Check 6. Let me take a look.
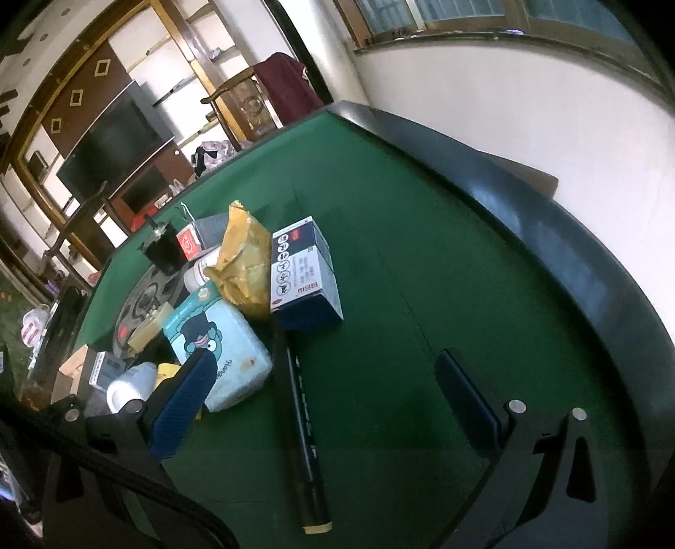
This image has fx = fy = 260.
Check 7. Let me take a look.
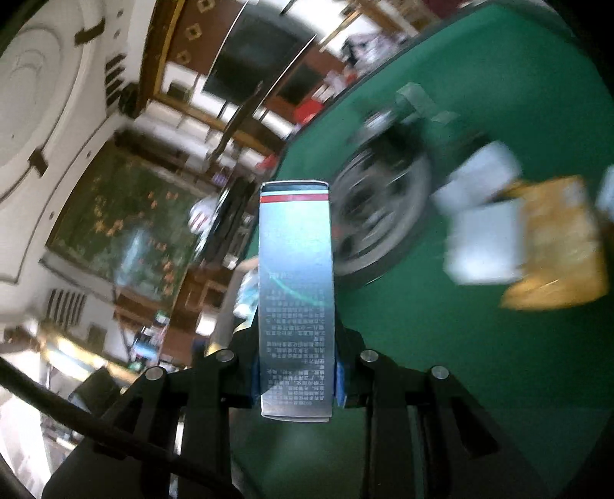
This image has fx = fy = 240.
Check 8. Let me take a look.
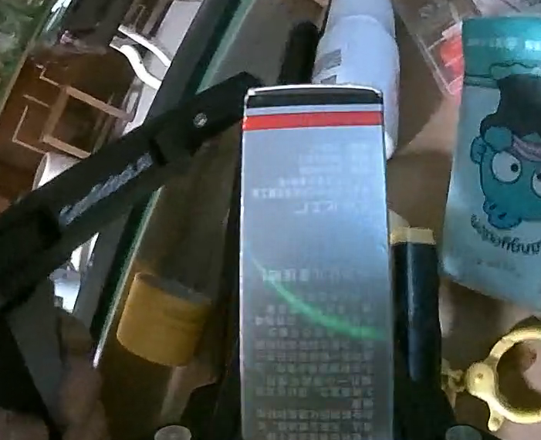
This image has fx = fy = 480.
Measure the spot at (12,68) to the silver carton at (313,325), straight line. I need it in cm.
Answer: around 281.6 cm
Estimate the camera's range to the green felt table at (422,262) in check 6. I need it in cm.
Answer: around 16.5 cm
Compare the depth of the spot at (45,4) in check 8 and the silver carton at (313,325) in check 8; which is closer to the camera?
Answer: the silver carton at (313,325) in check 8
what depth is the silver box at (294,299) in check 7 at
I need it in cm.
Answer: around 8.8 cm
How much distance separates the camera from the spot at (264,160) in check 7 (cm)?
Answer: around 262.5 cm
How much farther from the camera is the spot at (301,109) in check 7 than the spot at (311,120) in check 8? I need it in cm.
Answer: 193.0 cm
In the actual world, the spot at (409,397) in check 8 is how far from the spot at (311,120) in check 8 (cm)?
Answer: around 5.9 cm
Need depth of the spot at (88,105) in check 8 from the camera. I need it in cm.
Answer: around 245.9 cm
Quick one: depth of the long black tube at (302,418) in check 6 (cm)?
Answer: around 12.5 cm
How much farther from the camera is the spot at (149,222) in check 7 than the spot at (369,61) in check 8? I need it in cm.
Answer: 247.9 cm
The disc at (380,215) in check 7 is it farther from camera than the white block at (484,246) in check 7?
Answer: yes
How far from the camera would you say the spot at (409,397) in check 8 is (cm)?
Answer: around 8.6 cm
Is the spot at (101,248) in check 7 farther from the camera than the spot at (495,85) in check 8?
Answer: yes
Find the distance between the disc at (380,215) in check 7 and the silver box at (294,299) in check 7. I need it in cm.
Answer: around 17.2 cm
